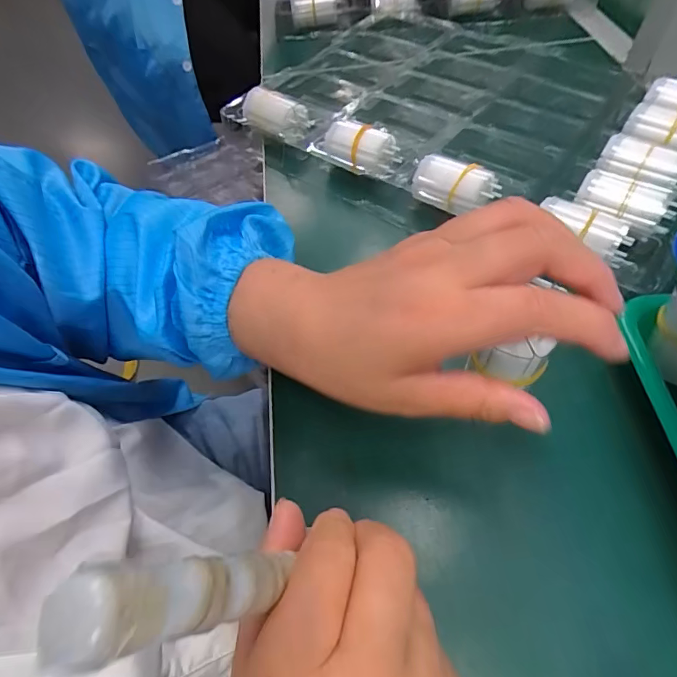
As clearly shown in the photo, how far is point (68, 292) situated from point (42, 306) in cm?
1.5

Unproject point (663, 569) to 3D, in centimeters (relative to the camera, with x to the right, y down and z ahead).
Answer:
(15.8, 11.2, 21.7)

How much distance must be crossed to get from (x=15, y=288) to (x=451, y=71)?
1.673 feet

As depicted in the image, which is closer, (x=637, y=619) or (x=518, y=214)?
(x=518, y=214)

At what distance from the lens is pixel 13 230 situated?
0.771ft

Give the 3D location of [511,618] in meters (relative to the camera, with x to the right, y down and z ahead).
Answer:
(0.090, 0.146, 0.233)

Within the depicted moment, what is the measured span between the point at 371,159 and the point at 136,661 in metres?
0.365

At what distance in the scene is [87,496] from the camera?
20.9 cm

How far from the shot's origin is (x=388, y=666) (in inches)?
5.02

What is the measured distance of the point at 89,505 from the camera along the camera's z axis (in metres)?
0.206

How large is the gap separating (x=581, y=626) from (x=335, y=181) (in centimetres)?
36.5

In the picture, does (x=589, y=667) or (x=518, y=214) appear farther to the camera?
(x=589, y=667)

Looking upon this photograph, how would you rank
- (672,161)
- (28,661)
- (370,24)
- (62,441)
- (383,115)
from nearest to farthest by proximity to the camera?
(28,661) < (62,441) < (672,161) < (383,115) < (370,24)

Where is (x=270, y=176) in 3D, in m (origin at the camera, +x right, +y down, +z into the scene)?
(-0.066, -0.156, 0.430)

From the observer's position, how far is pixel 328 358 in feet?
0.660

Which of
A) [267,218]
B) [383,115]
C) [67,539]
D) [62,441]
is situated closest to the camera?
[67,539]

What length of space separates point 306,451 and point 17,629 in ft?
0.483

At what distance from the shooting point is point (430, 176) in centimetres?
35.9

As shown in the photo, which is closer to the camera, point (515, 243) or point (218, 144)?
point (515, 243)

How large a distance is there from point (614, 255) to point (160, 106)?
1285 mm

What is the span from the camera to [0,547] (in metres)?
0.170

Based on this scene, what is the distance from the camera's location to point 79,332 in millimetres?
277

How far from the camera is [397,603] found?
0.457 ft
